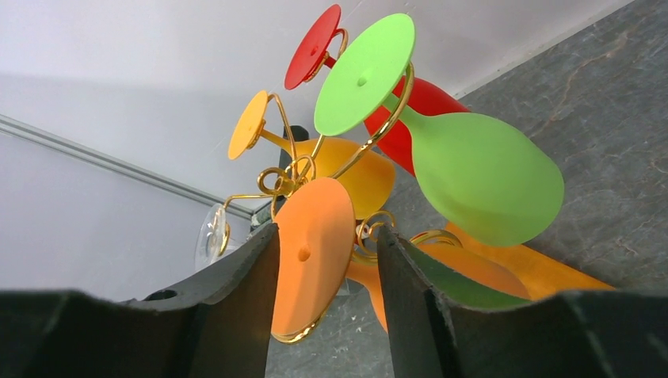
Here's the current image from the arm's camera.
<question>Estimate the distance between the camera and the point at (x=66, y=201). (Unit: centimeters)</question>
<answer>85.0</answer>
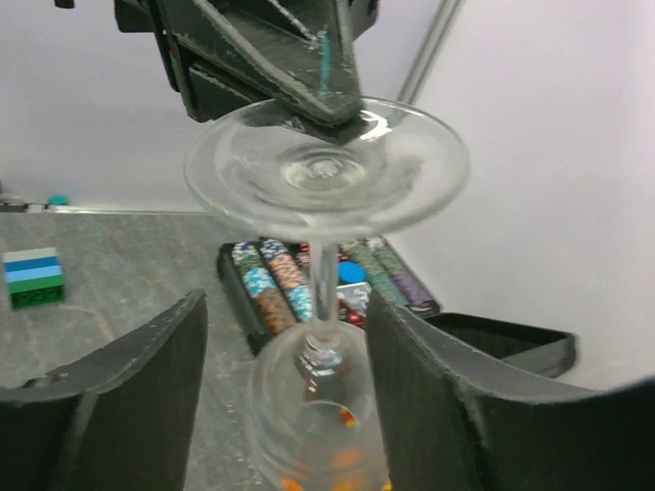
<question>Estimate the distance between the camera and the point at (x=92, y=329). (Unit: centimeters)</question>
<answer>55.3</answer>
